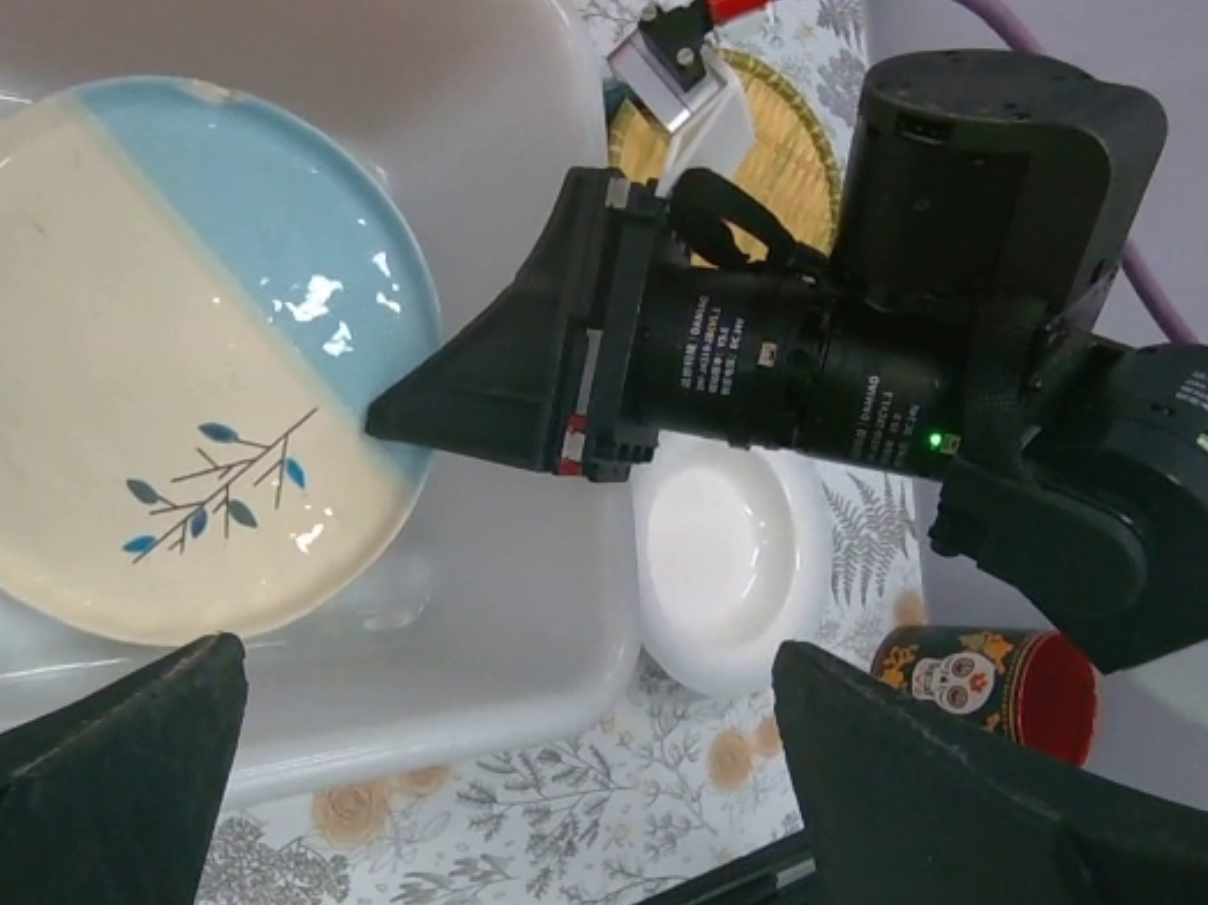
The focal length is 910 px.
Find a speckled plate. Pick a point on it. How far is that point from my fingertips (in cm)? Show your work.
Where the fingertips would meet: pixel (507, 660), depth ≈ 14.9 cm
Speckled plate: pixel (155, 298), depth ≈ 33.9 cm
Ahead = object depth - fingertip depth = 33.9 - 14.9 = 19.0 cm
Right of the fingertips ≈ -13.4 cm
Down from the fingertips ≈ -11.3 cm
Straight-line distance = √(ahead² + right² + down²) = √(19.0² + (-13.4)² + (-11.3)²) = 25.9 cm
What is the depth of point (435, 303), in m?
0.36
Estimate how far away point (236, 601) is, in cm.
35.1
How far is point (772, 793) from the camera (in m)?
0.60
